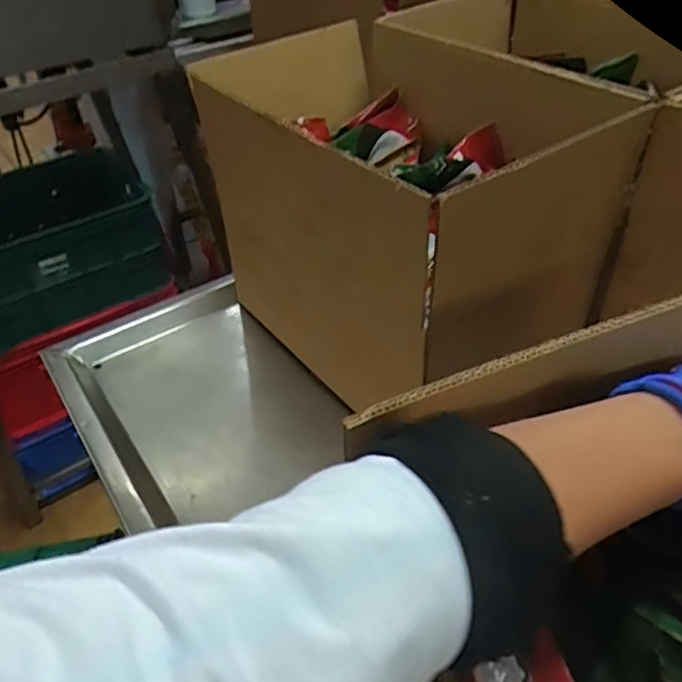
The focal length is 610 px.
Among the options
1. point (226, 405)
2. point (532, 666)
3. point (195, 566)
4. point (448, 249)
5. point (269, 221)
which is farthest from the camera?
point (226, 405)

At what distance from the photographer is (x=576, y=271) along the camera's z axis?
0.66 meters

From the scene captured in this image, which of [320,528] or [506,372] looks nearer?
[320,528]

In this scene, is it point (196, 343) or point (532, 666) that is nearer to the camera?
point (532, 666)

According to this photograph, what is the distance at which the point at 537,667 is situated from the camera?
0.31m

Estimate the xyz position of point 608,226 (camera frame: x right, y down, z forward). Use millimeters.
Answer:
(276, -118, 646)

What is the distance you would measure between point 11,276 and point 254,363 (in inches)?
27.29

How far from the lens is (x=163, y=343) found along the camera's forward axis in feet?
2.83

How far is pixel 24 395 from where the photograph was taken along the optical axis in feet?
4.49

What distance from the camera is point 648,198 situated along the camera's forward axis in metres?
0.62

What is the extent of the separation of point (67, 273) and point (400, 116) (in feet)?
2.78

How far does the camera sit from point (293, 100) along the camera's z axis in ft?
2.60

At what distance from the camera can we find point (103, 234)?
1306 millimetres

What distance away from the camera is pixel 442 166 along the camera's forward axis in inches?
26.61

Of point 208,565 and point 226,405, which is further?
point 226,405

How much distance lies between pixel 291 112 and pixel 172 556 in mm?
718

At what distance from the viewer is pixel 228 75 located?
0.72 meters

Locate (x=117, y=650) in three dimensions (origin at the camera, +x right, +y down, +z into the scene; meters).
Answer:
(-0.060, 0.083, 0.160)

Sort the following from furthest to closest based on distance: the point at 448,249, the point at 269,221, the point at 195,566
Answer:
the point at 269,221 > the point at 448,249 > the point at 195,566

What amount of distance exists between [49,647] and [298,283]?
0.60 metres

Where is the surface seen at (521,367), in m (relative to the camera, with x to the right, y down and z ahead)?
(0.093, 0.014, 0.320)

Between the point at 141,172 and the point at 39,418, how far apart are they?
3.493 ft

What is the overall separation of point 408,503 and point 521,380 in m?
0.14
